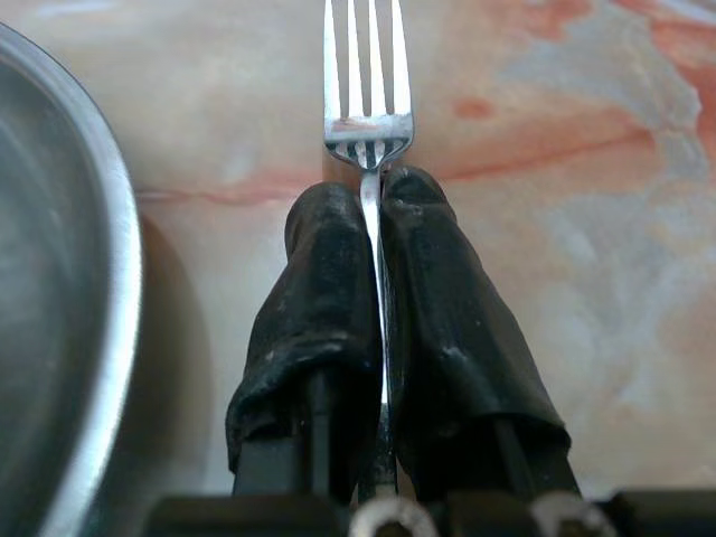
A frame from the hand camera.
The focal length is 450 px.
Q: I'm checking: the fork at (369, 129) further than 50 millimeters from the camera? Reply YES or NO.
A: YES.
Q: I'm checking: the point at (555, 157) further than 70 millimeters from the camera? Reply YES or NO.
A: YES.
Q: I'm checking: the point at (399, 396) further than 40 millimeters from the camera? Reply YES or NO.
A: YES.
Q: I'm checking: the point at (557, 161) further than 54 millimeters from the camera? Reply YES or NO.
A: YES.
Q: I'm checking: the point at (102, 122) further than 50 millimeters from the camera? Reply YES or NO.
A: YES.
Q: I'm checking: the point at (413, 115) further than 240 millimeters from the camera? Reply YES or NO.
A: NO.
